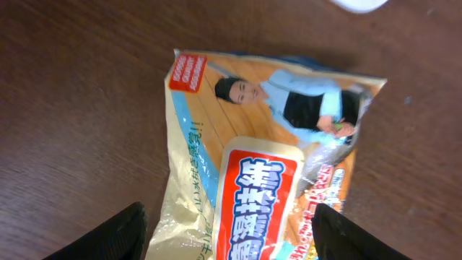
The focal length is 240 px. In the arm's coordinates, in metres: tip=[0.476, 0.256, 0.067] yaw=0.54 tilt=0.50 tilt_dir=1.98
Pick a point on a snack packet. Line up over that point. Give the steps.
Snack packet: pixel (279, 100)
Where the gripper would land: (225, 202)
Gap right in the image ~ 0.028 m
Gap up in the image ~ 0.051 m
Image right, in the arm's axes = (cos(yaw), sin(yaw)) = (cos(0.54), sin(0.54)) = (0.858, 0.514)
Image up, in the arm's axes = (-sin(yaw), cos(yaw)) = (-0.514, 0.858)
Move = gap right * image right + gap up * image up = 0.028 * (0.858, 0.514) + 0.051 * (-0.514, 0.858) = (-0.002, 0.058) m
New position = tip + move = (0.476, 0.256) + (-0.002, 0.058) = (0.474, 0.314) m
Distance to move = sqrt((-0.002)**2 + 0.058**2) = 0.058 m
Lined up before the move (within 0.02 m)? 0.058 >= 0.02, so no
